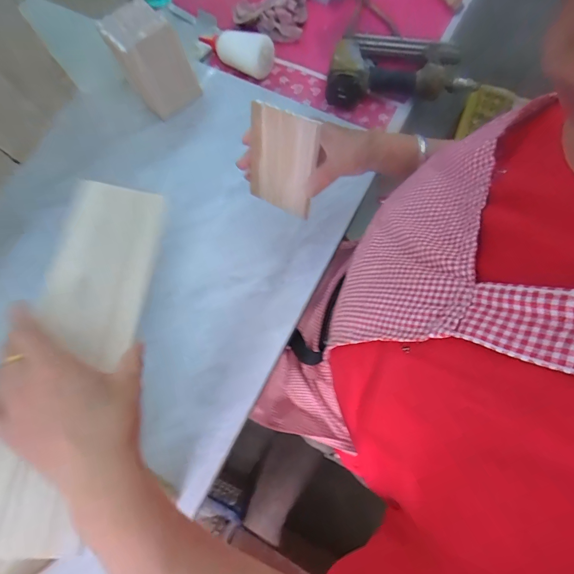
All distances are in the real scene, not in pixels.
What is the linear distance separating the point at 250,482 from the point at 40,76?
3.585 ft

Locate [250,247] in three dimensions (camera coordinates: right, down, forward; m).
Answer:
(-0.055, -0.061, 0.497)

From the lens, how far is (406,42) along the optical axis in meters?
0.596

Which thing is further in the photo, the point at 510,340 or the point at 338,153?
the point at 338,153

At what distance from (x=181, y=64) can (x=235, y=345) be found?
45.8 cm

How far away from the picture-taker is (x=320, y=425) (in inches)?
16.87

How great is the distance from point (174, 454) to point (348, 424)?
0.296 m

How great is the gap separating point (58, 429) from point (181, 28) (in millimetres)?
730

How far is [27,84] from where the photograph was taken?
51.6 centimetres

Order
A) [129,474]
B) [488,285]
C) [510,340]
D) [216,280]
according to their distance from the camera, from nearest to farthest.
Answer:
[510,340] → [488,285] → [129,474] → [216,280]

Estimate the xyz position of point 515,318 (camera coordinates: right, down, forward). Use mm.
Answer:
(105, 14, 150)

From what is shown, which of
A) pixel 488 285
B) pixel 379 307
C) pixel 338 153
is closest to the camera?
pixel 488 285

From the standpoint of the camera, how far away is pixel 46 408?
221 mm

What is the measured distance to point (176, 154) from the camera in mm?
552

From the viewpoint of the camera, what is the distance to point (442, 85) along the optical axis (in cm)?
53.8

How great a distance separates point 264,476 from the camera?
1.020 m

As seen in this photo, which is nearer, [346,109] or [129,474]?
[129,474]

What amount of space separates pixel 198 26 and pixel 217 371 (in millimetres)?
672

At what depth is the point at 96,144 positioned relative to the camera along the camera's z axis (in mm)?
547

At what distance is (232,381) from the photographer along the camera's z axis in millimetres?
444

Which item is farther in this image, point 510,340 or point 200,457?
point 200,457

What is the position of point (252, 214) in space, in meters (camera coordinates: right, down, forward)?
(-0.056, -0.116, 0.519)

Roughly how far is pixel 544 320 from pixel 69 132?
709 mm
